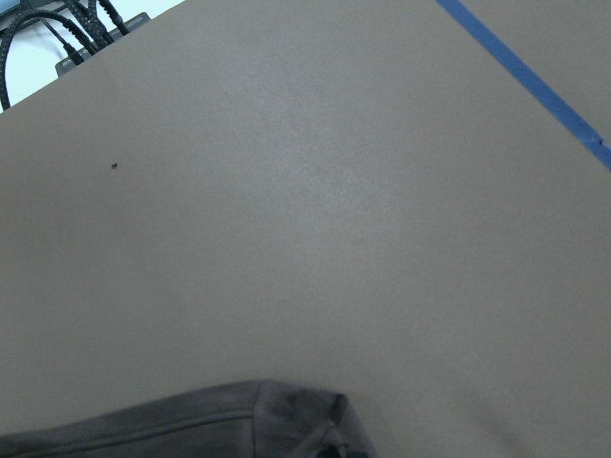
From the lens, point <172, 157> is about 0.26 m away.
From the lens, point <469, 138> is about 0.25 m away.
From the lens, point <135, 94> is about 0.28 m away.
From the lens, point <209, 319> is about 0.23 m away.
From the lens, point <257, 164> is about 0.25 m away.
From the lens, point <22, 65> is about 0.39 m away.
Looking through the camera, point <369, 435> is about 0.20 m away.
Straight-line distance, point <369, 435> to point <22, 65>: 0.40 m.
